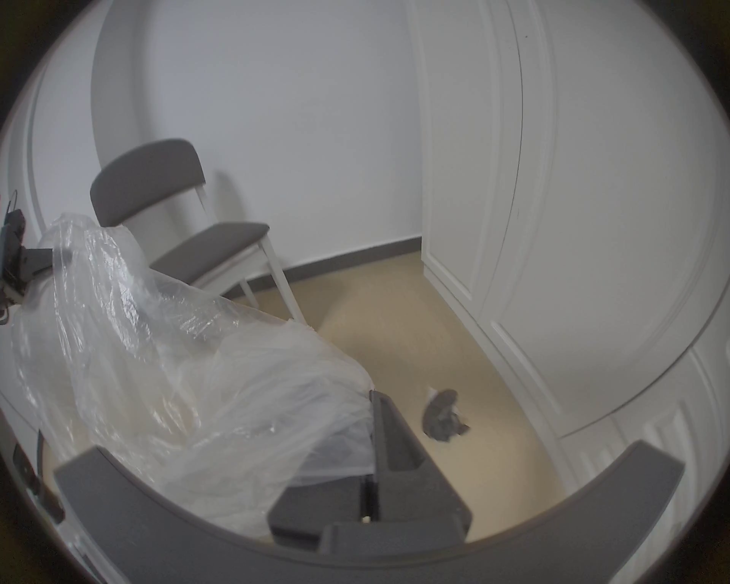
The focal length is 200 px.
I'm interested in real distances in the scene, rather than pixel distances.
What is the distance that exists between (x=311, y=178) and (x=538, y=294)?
0.840 m

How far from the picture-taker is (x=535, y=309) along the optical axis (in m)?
0.329

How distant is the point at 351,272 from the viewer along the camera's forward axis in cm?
100.4

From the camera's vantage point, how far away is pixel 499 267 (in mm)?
412

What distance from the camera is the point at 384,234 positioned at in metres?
0.961

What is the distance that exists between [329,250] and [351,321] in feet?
1.295

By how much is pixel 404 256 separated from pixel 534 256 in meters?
0.766

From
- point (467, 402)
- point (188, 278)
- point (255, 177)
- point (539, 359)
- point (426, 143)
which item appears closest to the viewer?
point (188, 278)

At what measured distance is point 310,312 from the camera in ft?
2.670

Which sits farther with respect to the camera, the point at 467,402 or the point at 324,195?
the point at 324,195

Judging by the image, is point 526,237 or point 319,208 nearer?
point 526,237

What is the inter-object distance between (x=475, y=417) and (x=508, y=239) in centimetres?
45.2

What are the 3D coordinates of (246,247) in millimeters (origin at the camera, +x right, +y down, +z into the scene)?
(-264, -100, 389)

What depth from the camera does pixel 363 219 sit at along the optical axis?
0.886 meters

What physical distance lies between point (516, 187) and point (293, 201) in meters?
0.780

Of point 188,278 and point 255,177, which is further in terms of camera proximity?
point 255,177

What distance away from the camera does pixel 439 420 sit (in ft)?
1.066

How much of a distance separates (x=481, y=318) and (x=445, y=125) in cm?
55.8

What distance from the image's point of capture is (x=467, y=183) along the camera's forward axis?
16.97 inches

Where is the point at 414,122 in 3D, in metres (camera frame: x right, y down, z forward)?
(0.206, -0.711, 0.649)

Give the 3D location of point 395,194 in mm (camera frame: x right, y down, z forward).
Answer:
(142, -452, 841)

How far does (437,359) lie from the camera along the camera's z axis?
57.7cm

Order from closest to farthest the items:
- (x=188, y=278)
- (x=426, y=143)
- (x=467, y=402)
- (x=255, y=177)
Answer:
1. (x=188, y=278)
2. (x=467, y=402)
3. (x=426, y=143)
4. (x=255, y=177)
